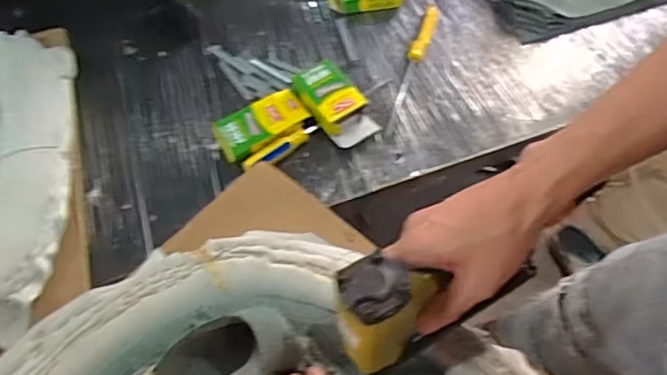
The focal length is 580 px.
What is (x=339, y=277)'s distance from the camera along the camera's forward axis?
0.385 meters

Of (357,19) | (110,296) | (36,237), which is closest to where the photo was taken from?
(110,296)

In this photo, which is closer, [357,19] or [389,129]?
[389,129]

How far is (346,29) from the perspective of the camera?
108.2 centimetres

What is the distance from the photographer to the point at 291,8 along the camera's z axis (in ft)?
3.607

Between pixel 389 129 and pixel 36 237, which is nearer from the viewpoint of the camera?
pixel 36 237

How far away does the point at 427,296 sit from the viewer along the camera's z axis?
16.36 inches

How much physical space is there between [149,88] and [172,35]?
0.442ft

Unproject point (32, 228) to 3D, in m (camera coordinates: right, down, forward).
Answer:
(-0.429, 0.058, 0.827)

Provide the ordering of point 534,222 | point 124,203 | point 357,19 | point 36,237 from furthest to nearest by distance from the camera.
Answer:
point 357,19 → point 124,203 → point 36,237 → point 534,222

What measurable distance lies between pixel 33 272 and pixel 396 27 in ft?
2.399

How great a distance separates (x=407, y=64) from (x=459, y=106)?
0.396ft

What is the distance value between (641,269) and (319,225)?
321 mm

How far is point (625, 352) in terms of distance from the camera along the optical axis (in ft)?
1.915

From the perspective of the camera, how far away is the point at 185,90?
40.04 inches

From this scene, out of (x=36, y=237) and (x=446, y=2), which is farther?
(x=446, y=2)

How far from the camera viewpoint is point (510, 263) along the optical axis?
0.393 m

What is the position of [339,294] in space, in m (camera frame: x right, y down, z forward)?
(0.004, 0.071, 0.385)

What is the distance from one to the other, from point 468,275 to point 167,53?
838 millimetres

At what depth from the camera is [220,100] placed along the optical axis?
38.94 inches

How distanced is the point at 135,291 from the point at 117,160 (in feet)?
1.489

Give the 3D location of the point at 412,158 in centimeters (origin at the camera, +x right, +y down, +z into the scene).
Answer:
(12.8, -4.6, 94.0)

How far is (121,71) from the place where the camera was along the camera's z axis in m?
1.051
